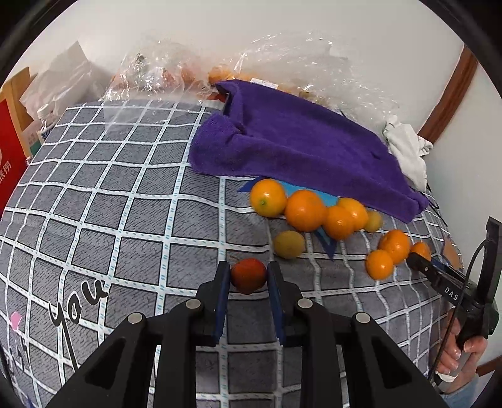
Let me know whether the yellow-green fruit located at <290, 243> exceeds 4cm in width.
No.
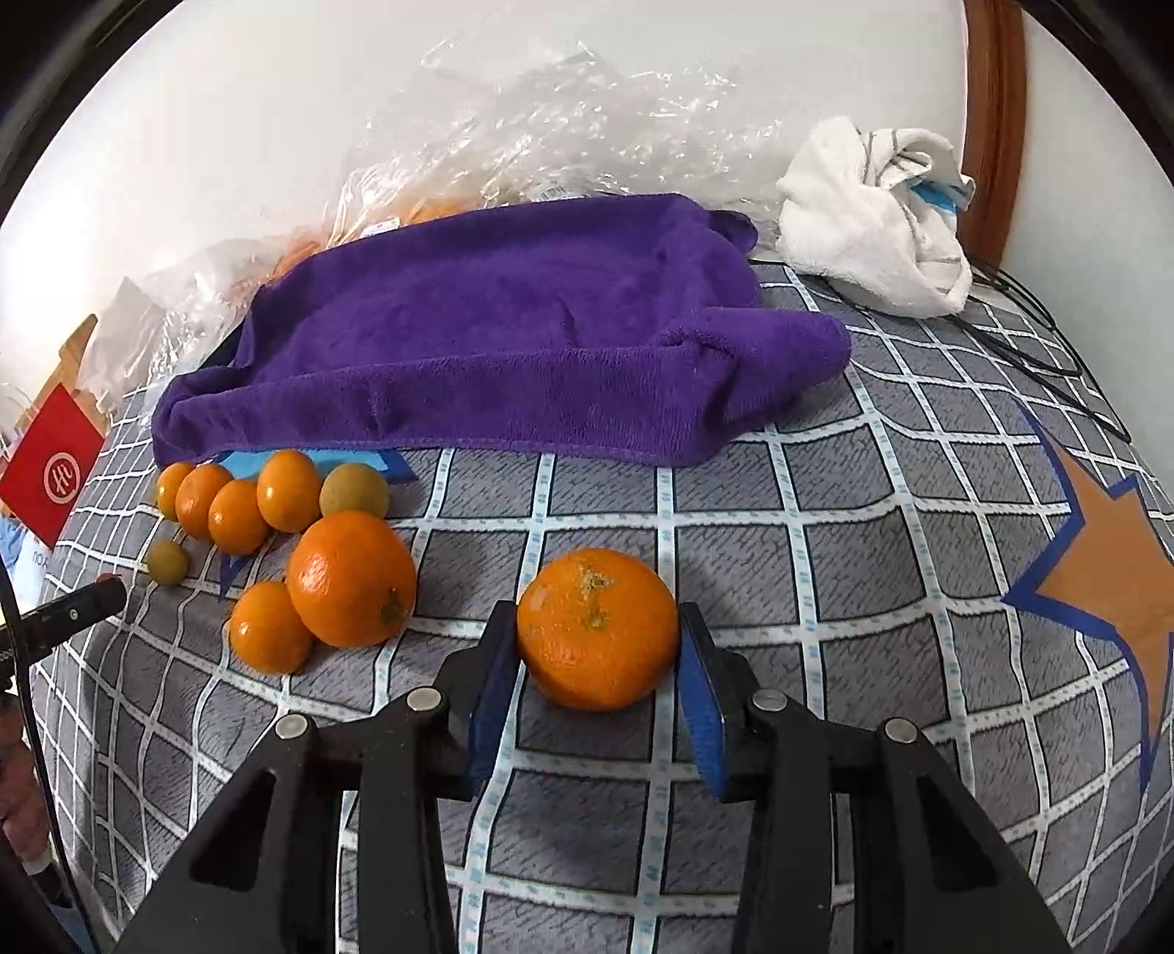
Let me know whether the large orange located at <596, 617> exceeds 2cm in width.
Yes.
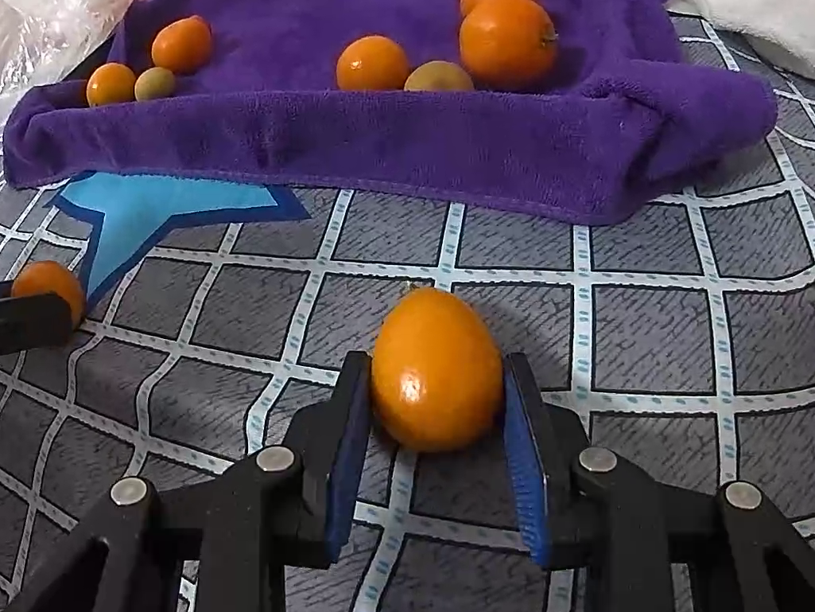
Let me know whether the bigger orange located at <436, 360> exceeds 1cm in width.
Yes.
